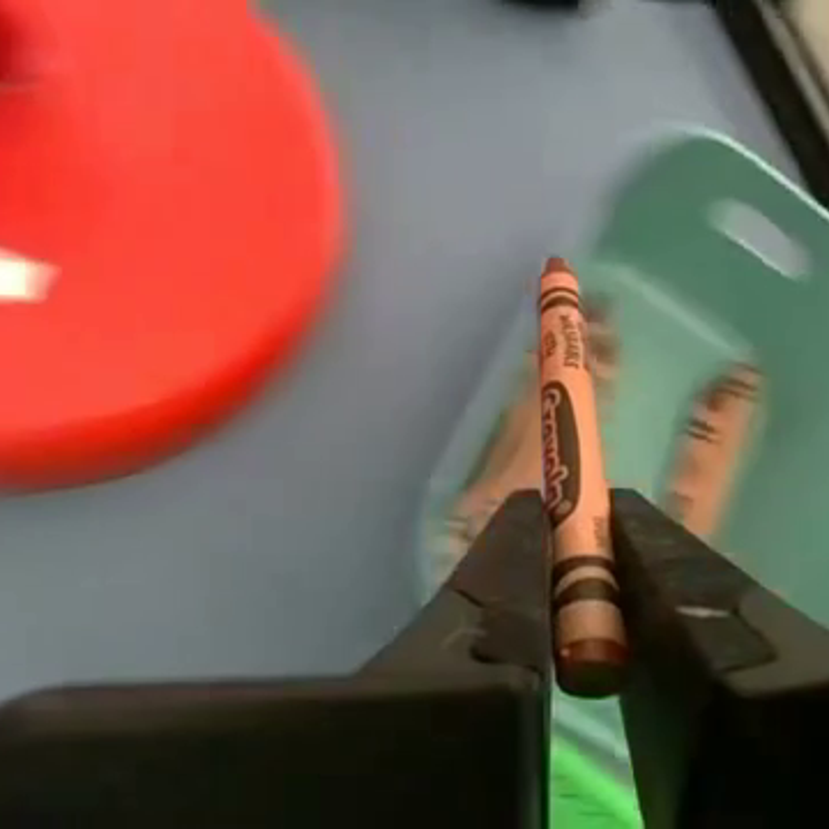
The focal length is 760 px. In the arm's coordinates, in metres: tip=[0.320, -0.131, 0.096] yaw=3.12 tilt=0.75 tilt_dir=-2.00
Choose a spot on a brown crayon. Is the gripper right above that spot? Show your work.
Brown crayon: at (560, 415)
Going straight down, the gripper lands at: (411, 593)
Offset right in the picture ≈ -0.001 m
Offset up in the picture ≈ 0.019 m
Picture right, in the arm's axes = (cos(yaw), sin(yaw)) = (cos(3.12), sin(3.12)) = (-1.000, 0.022)
Picture up, in the arm's axes = (-sin(yaw), cos(yaw)) = (-0.022, -1.000)
Move = offset right · picture right + offset up · picture up = -0.001 · (-1.000, 0.022) + 0.019 · (-0.022, -1.000) = (0.001, -0.019) m
Goal = tip + move = (0.320, -0.131) + (0.001, -0.019) = (0.321, -0.150) m
Length of the move = √(0.001² + (-0.019)²) = 0.019 m
Lined up (within 0.02 m)? 0.019 < 0.02, so yes
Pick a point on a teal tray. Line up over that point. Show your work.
Teal tray: at (807, 394)
Going straight down, the gripper lands at: (411, 593)
Offset right in the picture ≈ 0.125 m
Offset up in the picture ≈ 0.065 m
Picture right, in the arm's axes = (cos(yaw), sin(yaw)) = (cos(3.12), sin(3.12)) = (-1.000, 0.022)
Picture up, in the arm's axes = (-sin(yaw), cos(yaw)) = (-0.022, -1.000)
Move = offset right · picture right + offset up · picture up = 0.125 · (-1.000, 0.022) + 0.065 · (-0.022, -1.000) = (-0.126, -0.062) m
Goal = tip + move = (0.320, -0.131) + (-0.126, -0.062) = (0.194, -0.193) m
Length of the move = √((-0.126)² + (-0.062)²) = 0.140 m
Lined up before moving (within 0.02 m)? 0.140 ≥ 0.02, so no
